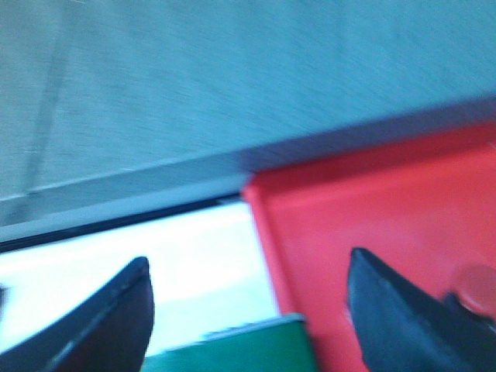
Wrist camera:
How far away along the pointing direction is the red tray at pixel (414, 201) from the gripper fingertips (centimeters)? Approx. 28.9 centimeters.
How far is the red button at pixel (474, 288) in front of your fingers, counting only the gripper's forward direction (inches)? Looks like 5.4 inches.
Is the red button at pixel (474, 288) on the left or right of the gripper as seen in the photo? Right!
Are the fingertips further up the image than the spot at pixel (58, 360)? Yes.
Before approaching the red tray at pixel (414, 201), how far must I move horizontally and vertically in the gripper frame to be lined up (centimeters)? It's 18.0 centimeters to the right and 10.2 centimeters down.
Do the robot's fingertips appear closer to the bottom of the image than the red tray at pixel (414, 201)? Yes.
